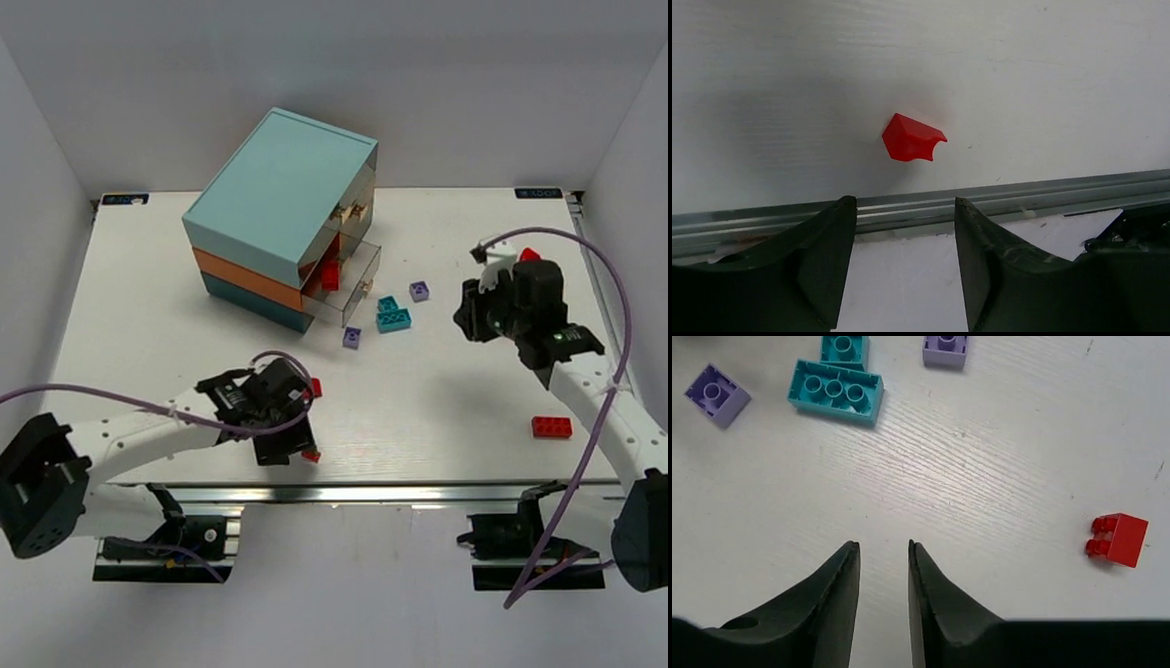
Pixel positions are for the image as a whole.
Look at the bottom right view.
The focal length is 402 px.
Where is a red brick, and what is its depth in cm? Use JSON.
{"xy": [1118, 538], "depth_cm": 25.5}
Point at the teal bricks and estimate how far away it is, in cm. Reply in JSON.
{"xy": [836, 390], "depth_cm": 29.8}
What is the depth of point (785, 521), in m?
0.304
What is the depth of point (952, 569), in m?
0.291
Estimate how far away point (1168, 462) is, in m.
0.287
